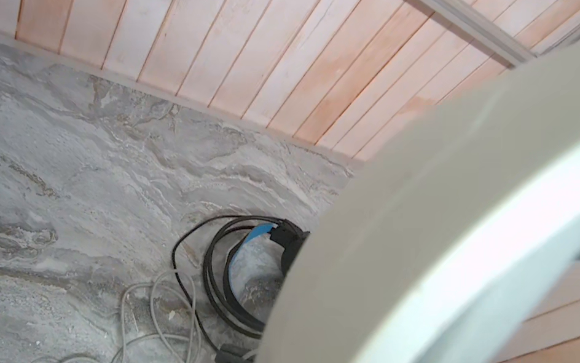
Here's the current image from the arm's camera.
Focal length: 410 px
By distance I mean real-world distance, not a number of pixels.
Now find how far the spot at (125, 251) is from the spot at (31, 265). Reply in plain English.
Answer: Best guess: 114 mm.
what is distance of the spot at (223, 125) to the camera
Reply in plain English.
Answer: Around 793 mm.
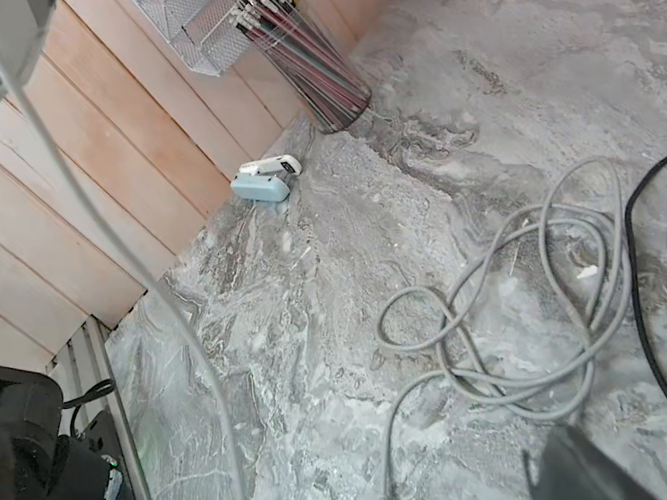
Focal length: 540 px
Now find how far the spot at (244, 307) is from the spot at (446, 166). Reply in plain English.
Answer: Best guess: 244 mm.
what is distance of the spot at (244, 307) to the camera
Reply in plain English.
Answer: Around 569 mm.
